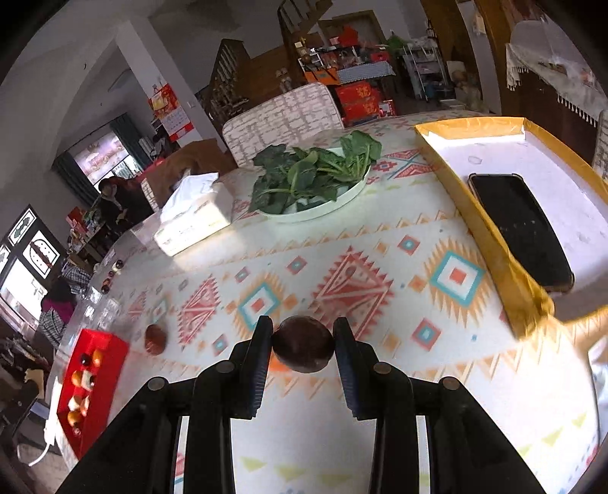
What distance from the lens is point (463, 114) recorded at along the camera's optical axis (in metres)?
0.344

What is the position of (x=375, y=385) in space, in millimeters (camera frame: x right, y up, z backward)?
(27, -44, -73)

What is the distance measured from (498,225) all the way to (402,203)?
0.375ft

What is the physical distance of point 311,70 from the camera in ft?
5.904

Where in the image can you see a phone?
[521, 228]

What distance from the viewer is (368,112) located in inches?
67.23

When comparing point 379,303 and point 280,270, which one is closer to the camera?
point 379,303

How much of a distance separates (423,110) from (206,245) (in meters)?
3.150

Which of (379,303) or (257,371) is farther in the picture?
(379,303)

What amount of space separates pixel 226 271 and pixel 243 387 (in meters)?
0.231

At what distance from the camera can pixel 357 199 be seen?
0.279m

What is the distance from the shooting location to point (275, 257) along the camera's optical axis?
266mm

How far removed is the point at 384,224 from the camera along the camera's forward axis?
231 mm

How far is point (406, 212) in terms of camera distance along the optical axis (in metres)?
0.229

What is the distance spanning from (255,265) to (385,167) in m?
0.229

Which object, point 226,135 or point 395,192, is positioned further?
point 226,135

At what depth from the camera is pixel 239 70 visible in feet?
9.737

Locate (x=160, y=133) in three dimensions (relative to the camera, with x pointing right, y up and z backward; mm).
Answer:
(-1745, 1610, -2210)
